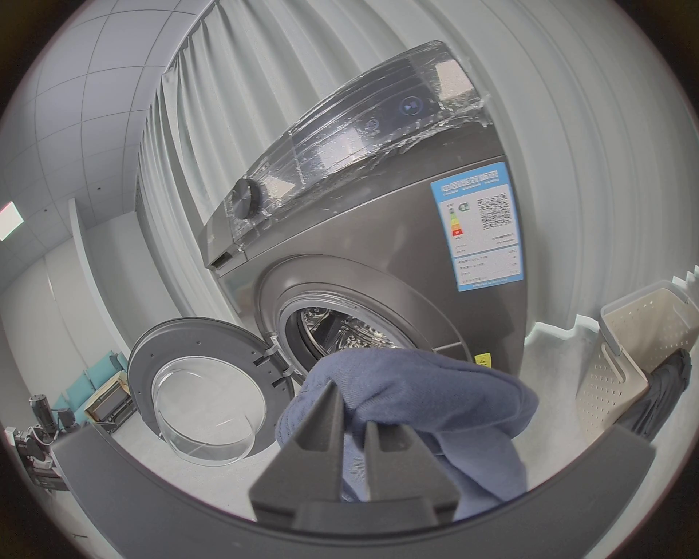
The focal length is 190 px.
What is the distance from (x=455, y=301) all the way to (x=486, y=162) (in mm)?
138

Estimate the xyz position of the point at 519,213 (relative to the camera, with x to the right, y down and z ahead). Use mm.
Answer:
(147, -57, 124)

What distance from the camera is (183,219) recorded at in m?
1.157

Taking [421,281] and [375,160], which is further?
[421,281]

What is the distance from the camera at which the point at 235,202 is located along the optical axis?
24.6cm

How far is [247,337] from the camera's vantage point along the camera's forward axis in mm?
403

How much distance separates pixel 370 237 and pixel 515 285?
0.519 feet

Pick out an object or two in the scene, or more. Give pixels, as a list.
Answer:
- teal sofa [102, 367]
- low wood-topped table [109, 404]
- gridded tile ceiling [95, 87]

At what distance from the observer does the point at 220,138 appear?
81.9 cm

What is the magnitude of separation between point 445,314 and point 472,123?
190 mm

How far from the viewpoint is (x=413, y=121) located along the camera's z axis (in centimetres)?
12.1

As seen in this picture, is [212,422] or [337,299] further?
[212,422]

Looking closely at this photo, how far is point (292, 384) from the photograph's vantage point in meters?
0.469

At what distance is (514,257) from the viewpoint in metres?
0.140

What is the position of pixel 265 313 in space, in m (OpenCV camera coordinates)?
(-0.193, 0.079, 0.405)

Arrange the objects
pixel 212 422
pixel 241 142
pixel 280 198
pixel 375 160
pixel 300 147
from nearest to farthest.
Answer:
pixel 375 160 → pixel 300 147 → pixel 280 198 → pixel 212 422 → pixel 241 142

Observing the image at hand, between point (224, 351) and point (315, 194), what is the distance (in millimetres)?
396

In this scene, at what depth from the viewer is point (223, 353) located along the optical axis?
0.365m
